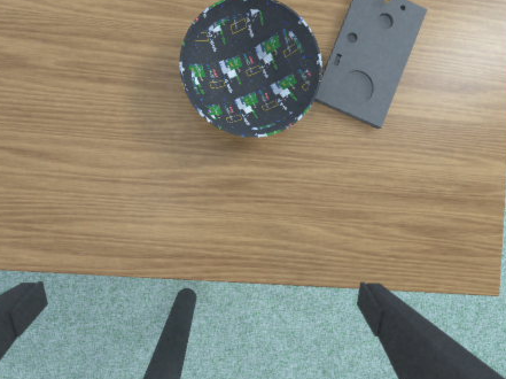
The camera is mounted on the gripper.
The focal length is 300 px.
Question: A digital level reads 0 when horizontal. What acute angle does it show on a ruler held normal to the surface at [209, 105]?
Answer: about 46 degrees

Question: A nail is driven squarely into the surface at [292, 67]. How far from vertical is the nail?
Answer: about 39 degrees

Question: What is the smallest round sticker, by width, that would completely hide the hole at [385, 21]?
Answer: about 2 cm

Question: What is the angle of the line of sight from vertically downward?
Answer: about 7 degrees

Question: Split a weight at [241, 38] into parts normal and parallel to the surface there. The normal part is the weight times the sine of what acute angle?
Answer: about 53 degrees

